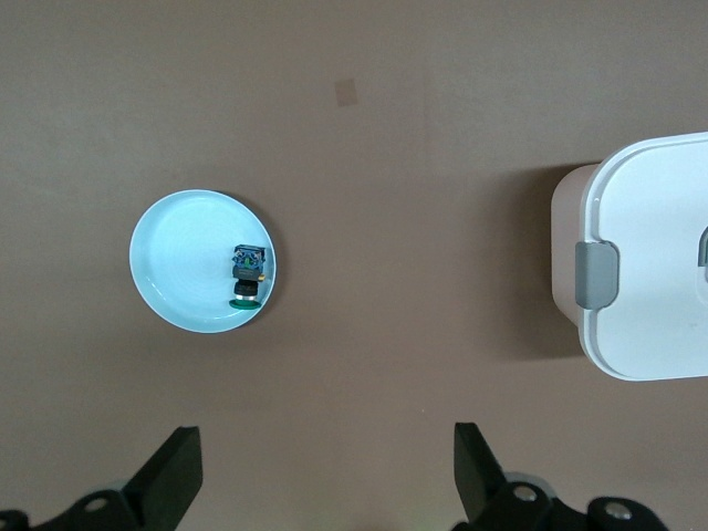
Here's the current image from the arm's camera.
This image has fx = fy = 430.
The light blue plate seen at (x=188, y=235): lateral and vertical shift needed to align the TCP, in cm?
left by 20.6 centimetres; up by 7.3 centimetres

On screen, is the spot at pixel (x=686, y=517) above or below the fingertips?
below

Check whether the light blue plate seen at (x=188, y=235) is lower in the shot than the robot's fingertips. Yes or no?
no

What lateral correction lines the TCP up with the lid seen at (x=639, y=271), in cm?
right by 27.4 centimetres

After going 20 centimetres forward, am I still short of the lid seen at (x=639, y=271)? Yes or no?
yes

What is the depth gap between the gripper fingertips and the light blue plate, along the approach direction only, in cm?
38.9 centimetres

